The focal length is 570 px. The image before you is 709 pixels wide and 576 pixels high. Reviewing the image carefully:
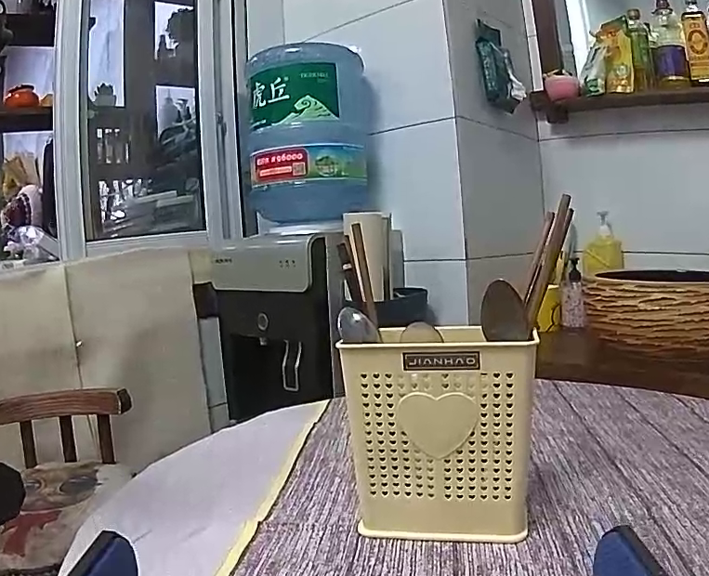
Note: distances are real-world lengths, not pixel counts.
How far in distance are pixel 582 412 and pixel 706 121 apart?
2.935 feet

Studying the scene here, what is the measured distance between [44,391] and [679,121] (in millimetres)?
1502

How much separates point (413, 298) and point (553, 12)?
0.879 m

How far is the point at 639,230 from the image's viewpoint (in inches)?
49.74

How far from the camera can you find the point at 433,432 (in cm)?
39.2

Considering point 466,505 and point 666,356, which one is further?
point 666,356

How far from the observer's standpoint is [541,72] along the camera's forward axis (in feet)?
4.474

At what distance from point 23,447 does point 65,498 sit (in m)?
0.214

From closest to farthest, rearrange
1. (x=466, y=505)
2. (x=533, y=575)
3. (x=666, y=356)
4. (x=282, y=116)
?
(x=533, y=575) < (x=466, y=505) < (x=666, y=356) < (x=282, y=116)

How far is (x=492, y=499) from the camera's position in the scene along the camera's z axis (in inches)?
15.30

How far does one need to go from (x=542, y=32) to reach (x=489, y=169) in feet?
1.565

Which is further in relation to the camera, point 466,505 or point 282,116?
point 282,116

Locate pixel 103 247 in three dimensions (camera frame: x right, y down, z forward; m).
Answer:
(-0.532, -0.099, 1.140)

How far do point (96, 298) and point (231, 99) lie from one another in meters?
0.596

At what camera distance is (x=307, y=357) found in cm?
110.6

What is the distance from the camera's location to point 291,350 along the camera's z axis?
3.748 feet

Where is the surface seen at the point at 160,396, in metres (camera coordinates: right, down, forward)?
(-0.423, 0.226, 1.177)

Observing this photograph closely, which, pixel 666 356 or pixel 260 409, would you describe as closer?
pixel 666 356

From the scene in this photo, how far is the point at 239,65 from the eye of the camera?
135.2 centimetres

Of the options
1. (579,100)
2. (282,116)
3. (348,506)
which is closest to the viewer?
(348,506)

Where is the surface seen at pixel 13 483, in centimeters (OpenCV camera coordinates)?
(-10.7, 5.7, 14.7)

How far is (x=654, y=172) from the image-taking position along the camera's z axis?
122.3 centimetres

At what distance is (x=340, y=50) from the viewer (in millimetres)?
1136
